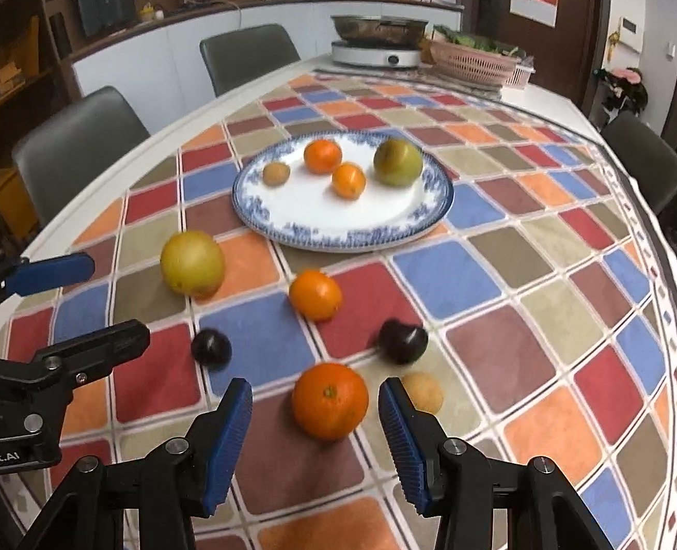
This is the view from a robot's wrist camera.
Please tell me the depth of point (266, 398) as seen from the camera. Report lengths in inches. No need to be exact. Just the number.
7
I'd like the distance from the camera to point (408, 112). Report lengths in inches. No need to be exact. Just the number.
18
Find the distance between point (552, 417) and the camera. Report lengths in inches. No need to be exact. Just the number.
6
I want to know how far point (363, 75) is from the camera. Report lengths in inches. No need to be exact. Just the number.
26
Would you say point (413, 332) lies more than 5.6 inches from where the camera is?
Yes.
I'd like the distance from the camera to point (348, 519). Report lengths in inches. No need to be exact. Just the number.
5
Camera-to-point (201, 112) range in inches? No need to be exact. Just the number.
20
